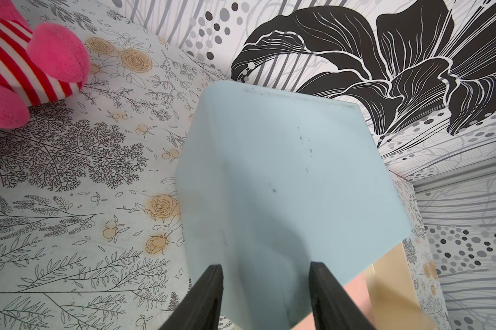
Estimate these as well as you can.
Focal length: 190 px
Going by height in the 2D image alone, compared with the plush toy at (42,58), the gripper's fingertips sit lower.
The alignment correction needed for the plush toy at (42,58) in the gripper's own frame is 18.7 cm left and 9.3 cm up.
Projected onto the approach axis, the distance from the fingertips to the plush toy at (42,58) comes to 11.7 cm.
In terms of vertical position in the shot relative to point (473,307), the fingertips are further up.
